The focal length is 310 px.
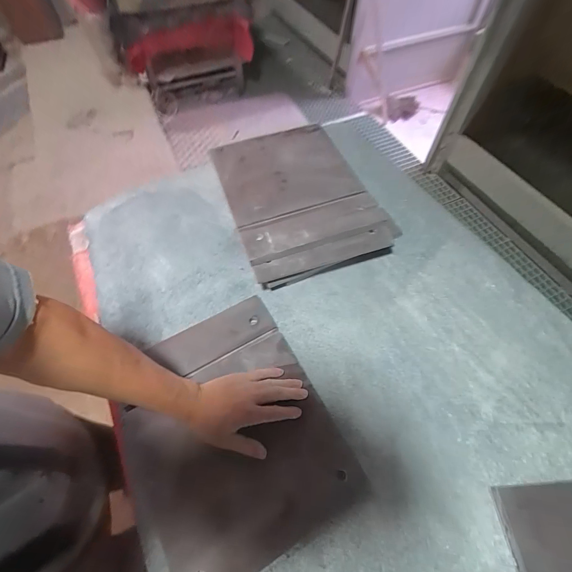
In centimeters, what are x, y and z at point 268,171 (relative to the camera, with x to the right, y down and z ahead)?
(-4.0, -26.7, 72.0)

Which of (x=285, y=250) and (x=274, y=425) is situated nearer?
(x=274, y=425)

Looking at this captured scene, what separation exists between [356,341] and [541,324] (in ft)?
1.172

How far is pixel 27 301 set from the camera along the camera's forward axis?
1.026 ft

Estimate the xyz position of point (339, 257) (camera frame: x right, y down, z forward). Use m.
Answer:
(0.107, -0.058, 0.623)

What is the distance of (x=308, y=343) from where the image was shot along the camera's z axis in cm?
58.8

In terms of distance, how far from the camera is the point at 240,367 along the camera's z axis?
1.765ft

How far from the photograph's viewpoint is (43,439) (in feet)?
1.533

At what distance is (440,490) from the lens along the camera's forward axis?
0.460 meters

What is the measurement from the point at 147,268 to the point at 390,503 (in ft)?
2.045

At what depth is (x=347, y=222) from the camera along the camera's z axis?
631 mm

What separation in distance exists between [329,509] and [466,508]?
199 millimetres

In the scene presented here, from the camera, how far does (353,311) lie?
2.016ft

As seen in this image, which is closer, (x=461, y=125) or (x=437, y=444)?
(x=437, y=444)

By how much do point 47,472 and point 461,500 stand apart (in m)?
0.587

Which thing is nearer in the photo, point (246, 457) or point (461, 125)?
point (246, 457)

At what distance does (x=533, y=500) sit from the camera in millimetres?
447

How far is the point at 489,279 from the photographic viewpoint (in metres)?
0.643

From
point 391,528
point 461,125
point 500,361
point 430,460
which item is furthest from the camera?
point 461,125

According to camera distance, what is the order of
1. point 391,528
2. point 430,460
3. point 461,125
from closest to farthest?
1. point 391,528
2. point 430,460
3. point 461,125

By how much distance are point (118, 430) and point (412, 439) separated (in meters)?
0.479

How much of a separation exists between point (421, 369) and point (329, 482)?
24.5 cm

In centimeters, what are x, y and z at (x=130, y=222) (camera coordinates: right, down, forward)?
(-38.7, -15.9, 77.3)
